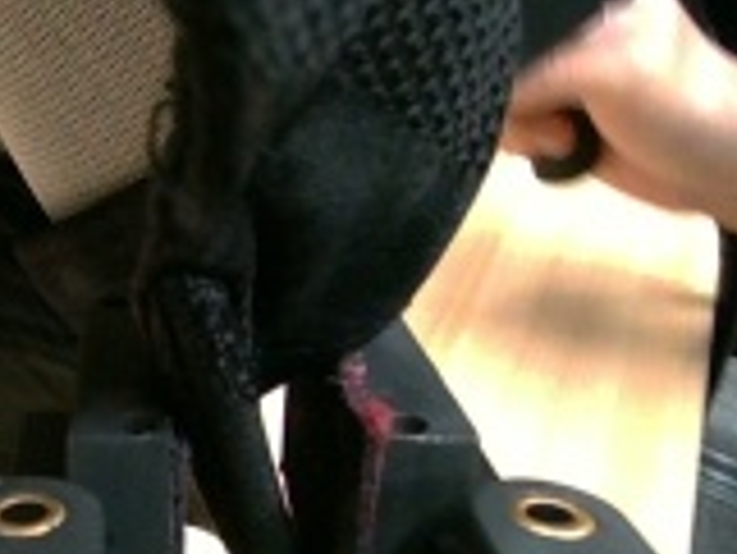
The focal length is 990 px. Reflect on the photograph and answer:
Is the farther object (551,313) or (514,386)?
(551,313)

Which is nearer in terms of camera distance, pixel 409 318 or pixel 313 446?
pixel 313 446

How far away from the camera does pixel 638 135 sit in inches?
14.88

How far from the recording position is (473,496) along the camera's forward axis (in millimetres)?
78

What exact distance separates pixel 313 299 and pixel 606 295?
38.7cm

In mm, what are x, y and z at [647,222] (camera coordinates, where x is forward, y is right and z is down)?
(517, 129, -26)

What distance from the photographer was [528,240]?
18.62 inches

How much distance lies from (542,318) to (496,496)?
35.4cm

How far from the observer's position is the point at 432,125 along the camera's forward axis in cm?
7.5

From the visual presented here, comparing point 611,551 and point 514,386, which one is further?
point 514,386

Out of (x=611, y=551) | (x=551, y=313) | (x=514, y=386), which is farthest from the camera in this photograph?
(x=551, y=313)

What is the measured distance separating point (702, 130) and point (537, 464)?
130mm

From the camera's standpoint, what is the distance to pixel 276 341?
82mm

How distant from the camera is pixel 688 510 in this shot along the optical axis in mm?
357

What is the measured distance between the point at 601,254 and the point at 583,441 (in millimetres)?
132

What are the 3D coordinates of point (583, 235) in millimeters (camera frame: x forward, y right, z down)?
(489, 95, -19)

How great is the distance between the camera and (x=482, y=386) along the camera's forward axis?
37.9cm

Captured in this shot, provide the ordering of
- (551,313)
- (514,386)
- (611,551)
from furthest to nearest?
(551,313) → (514,386) → (611,551)

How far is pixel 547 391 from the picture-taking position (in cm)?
38.9

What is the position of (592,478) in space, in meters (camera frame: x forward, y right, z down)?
(0.356, 0.073, 0.068)

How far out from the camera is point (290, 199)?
2.83 inches
